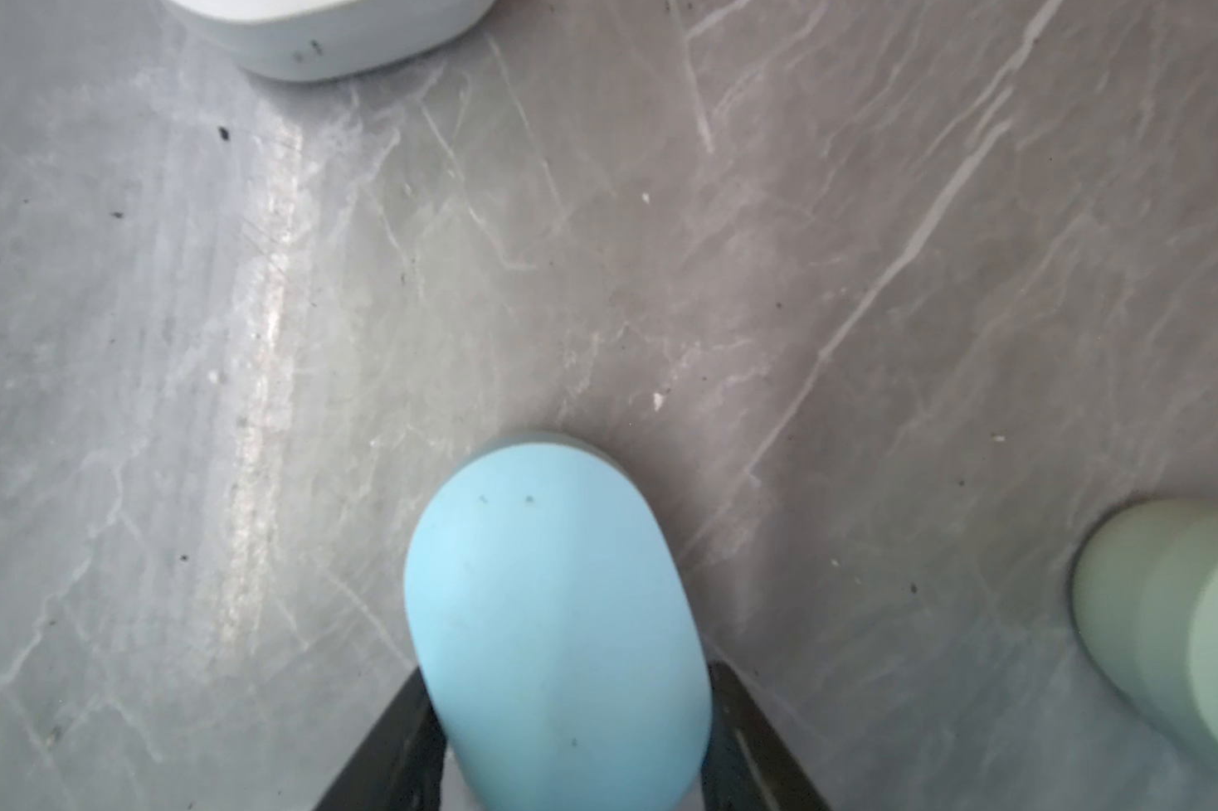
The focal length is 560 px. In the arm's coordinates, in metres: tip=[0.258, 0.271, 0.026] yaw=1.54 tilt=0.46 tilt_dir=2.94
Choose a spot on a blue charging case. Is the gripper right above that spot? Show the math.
Blue charging case: at (557, 640)
Going straight down, the gripper lands at: (565, 690)
Error right in the image ~ -0.001 m
Error up in the image ~ 0.016 m
Image right, in the arm's axes = (cos(yaw), sin(yaw)) = (cos(1.54), sin(1.54)) = (0.031, 1.000)
Image up, in the arm's axes = (-sin(yaw), cos(yaw)) = (-1.000, 0.031)
Move = error right * image right + error up * image up = -0.001 * (0.031, 1.000) + 0.016 * (-1.000, 0.031) = (-0.016, -0.001) m
New position = tip + move = (0.258, 0.271) + (-0.016, -0.001) = (0.242, 0.270) m
Length of the move = sqrt((-0.016)**2 + (-0.001)**2) = 0.016 m
Lined up (within 0.02 m)? 0.016 < 0.02, so yes
